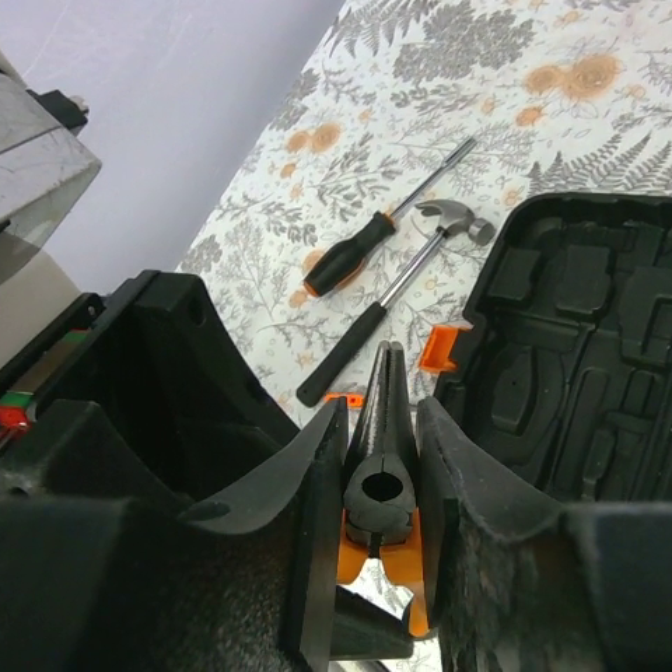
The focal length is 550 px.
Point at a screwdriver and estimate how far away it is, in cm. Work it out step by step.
Pixel: (343, 259)
Opposite edges: (311, 293), (462, 142)
Apparent span = sqrt((462 - 311)**2 + (293 - 142)**2) = 214 px
Physical span ~ 18.9 cm
Distance from the camera = focal length * physical span / apparent span = 550 * 18.9 / 214 = 48.6 cm
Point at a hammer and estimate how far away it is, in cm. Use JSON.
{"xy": [455, 217], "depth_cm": 44.6}
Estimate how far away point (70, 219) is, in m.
0.604
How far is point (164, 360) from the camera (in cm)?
15.4
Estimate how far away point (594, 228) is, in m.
0.391
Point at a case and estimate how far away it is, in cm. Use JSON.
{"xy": [641, 357], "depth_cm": 33.0}
